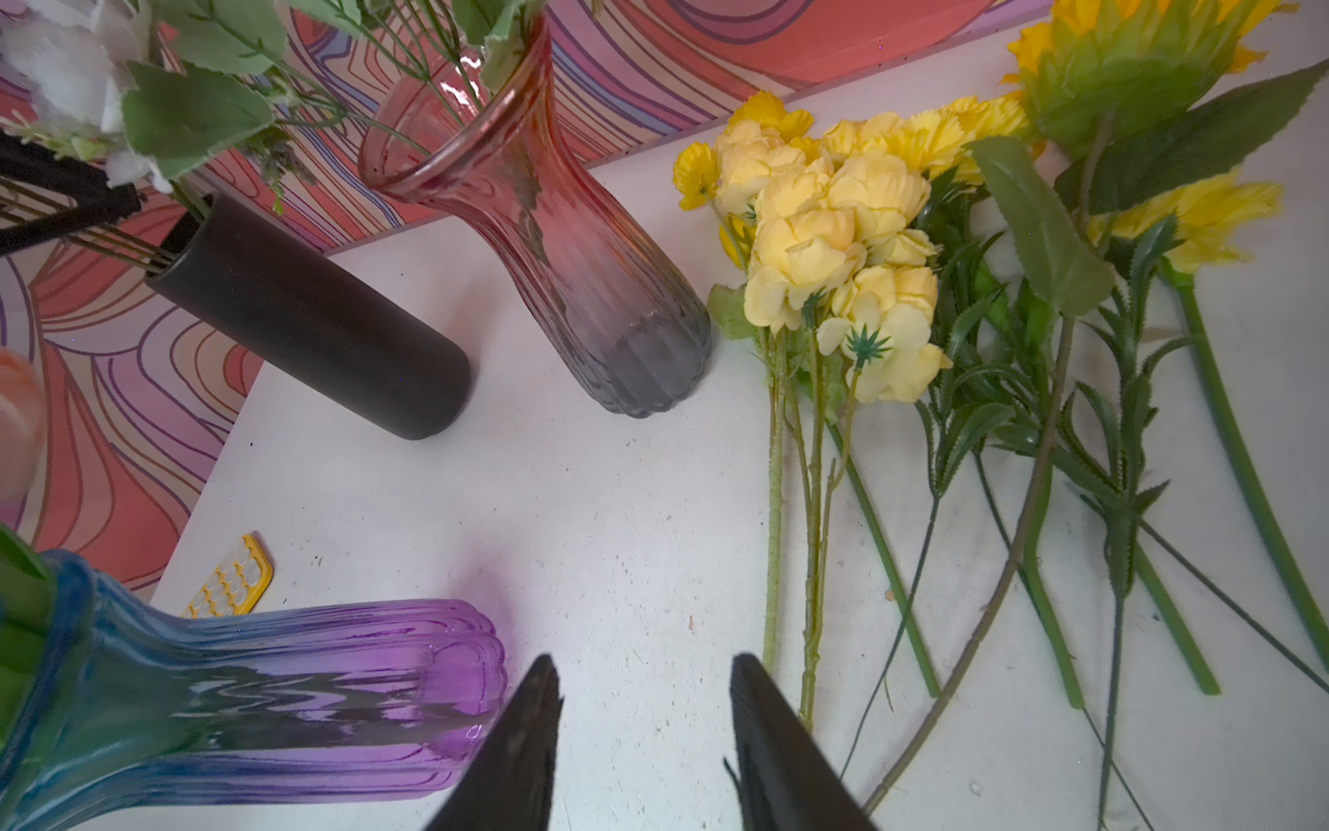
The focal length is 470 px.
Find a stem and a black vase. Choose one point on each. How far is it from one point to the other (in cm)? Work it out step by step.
Stem: at (1068, 321), depth ~ 21.4 cm
Black vase: at (251, 281), depth ~ 31.8 cm
Offset across the image ~ 46.6 cm
Depth offset = 31.8 - 21.4 = 10.4 cm
Straight-line distance = sqrt(offset across the image**2 + depth offset**2) = sqrt(46.6**2 + 10.4**2) = 47.7 cm
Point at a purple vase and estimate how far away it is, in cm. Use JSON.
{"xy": [616, 307], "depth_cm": 27.4}
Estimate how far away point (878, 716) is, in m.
0.23
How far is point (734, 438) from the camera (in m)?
0.32
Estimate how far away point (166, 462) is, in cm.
62.6
